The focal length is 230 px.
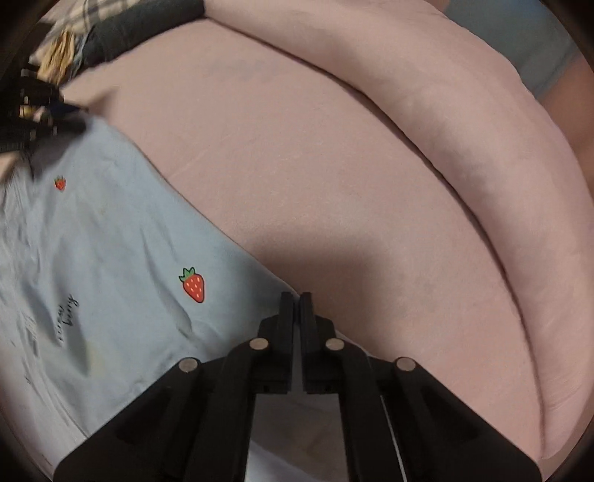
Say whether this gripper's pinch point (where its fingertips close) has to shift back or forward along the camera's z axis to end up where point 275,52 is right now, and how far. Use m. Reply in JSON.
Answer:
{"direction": "forward", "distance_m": 0.039}

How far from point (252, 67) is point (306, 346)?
21.6 centimetres

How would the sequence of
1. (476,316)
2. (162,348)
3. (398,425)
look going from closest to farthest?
(398,425) < (162,348) < (476,316)

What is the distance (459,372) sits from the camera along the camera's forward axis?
4.08 inches

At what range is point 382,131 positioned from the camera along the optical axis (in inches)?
5.88

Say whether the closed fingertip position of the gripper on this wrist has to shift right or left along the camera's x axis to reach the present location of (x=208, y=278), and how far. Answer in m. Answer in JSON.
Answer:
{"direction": "left", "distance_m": 0.047}

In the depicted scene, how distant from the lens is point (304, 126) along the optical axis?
140 mm

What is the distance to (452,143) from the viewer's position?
3.95 inches

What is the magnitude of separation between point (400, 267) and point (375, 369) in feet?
0.221

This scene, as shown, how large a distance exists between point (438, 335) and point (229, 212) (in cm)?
14.0

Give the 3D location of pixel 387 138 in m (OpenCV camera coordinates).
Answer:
(0.065, -0.077, 0.148)

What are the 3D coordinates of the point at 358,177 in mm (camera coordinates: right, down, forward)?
(36, -40, 133)

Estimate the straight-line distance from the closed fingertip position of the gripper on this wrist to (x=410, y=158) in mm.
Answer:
128

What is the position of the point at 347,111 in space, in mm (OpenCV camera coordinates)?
(37, -101, 151)

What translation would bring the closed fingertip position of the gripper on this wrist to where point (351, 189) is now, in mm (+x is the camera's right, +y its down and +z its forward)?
(30, -68, 0)

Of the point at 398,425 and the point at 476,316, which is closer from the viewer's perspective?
the point at 398,425

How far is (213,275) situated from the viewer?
10.8cm

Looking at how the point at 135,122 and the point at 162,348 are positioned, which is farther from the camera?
the point at 135,122

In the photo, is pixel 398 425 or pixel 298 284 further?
pixel 298 284

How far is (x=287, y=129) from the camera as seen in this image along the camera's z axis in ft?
0.448

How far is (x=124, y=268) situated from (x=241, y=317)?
7.6 centimetres

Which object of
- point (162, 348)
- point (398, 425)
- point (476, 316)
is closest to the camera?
point (398, 425)

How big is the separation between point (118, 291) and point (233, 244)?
78 millimetres

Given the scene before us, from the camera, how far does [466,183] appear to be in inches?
4.16

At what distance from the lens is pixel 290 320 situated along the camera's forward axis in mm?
89

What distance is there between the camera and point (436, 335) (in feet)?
0.360

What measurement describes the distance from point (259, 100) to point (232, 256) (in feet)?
0.382
